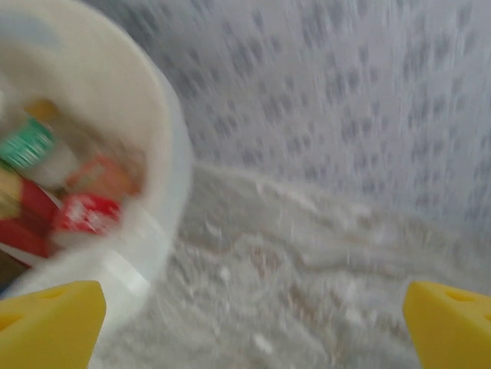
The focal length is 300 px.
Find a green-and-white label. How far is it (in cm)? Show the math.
Location: (26, 146)
Opposite edges: (14, 132), (39, 161)
Span in pixels = √((39 - 14)² + (161 - 132)²) = 38 px
True span ≈ 2.9 cm
Distance from the camera = focal length · true span / span in pixels = 300 · 2.9 / 38 = 22.9 cm
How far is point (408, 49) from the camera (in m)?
0.30
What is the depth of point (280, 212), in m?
0.52
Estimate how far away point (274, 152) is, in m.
0.49
